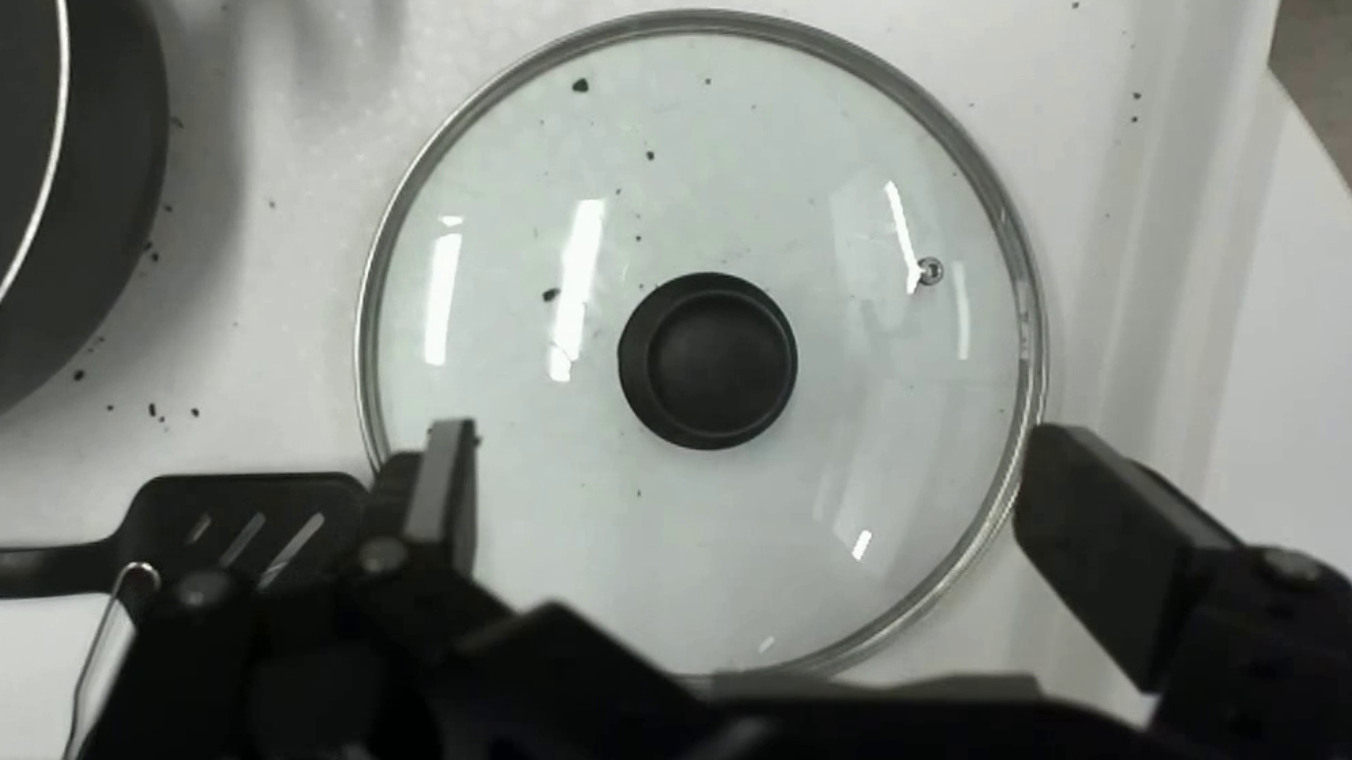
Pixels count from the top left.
The black knob width in millimeters? Tell me briefly. Answer: The black knob is approximately 63 mm in width.
Between the black knob at (709, 339) and the lid at (702, 282), what's the distance in millimeters? Use a full sentence. Answer: Taking depth into account, the black knob at (709, 339) and the lid at (702, 282) are 22 mm apart.
